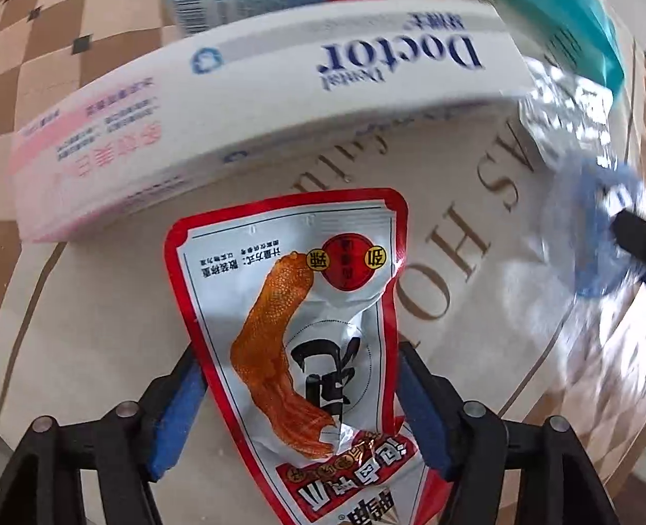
1. Need depth of the surface at (66, 381) from the camera. No need to be exact.
I'd estimate 11cm.
2. Taking depth into account, what's the distance between the surface at (463, 359) and the surface at (66, 381)? No need to be exact.
About 20cm.
3. how far is the surface at (116, 243) from the surface at (92, 327) in real life
No need to be exact.
Close to 4cm.
4. Depth to the surface at (115, 43), please. No need to be exact.
About 11cm from the camera.
